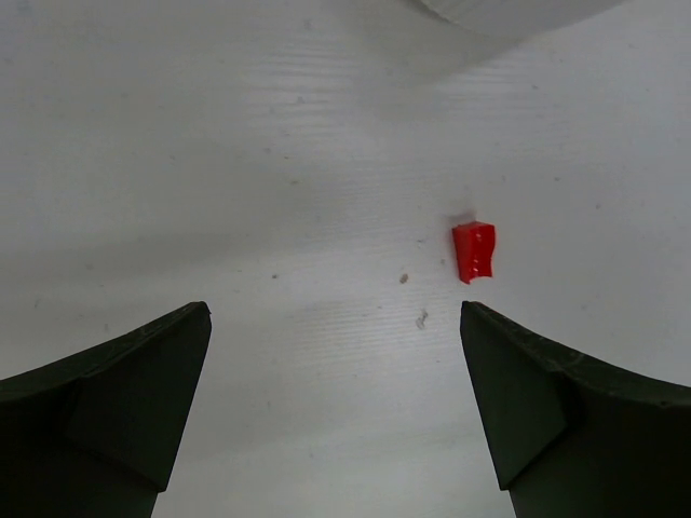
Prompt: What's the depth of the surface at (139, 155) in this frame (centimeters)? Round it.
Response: 19cm

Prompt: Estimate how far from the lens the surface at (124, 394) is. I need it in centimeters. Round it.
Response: 10cm

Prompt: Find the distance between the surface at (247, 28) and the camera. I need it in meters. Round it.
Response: 0.19m

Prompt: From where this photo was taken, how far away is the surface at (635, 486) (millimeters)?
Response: 62mm

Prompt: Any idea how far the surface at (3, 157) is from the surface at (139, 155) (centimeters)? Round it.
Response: 5cm

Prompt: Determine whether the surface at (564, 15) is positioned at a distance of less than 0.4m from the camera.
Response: yes

